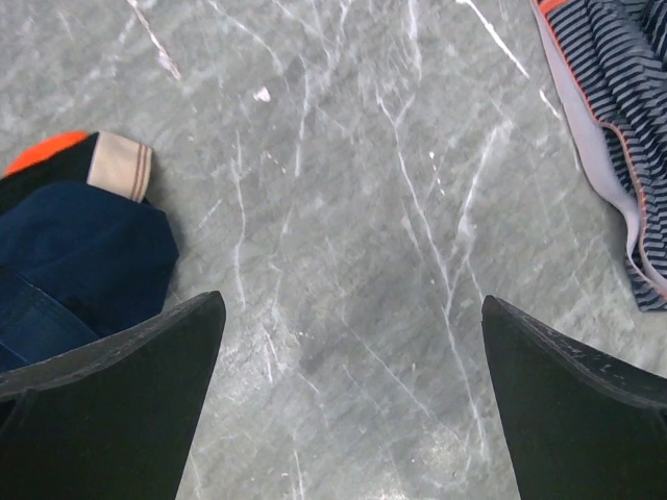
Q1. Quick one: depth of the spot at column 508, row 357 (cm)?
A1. around 11.8 centimeters

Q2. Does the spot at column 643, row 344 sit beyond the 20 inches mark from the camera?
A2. no

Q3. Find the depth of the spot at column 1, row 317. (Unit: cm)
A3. around 24.1 centimeters

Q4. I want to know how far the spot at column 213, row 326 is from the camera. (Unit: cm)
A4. around 14.2 centimeters

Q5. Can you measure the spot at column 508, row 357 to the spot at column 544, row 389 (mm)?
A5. around 25 millimeters

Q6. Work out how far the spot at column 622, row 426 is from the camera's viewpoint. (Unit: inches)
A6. around 2.5 inches

